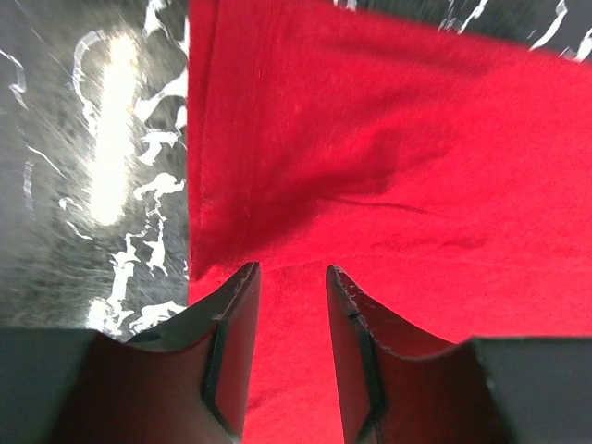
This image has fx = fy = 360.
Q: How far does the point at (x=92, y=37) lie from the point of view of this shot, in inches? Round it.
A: Somewhere near 5 inches.
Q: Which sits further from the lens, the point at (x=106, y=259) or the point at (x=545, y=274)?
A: The point at (x=545, y=274) is more distant.
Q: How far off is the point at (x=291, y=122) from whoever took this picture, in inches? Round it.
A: Depth: 6 inches.
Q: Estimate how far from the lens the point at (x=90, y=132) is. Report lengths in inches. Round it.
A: 6 inches, roughly.
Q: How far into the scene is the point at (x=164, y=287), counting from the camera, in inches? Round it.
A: About 8 inches.
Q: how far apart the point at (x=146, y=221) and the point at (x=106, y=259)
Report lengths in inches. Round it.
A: About 1 inch, straight-line.
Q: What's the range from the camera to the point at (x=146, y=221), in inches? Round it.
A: I'd say 7 inches.
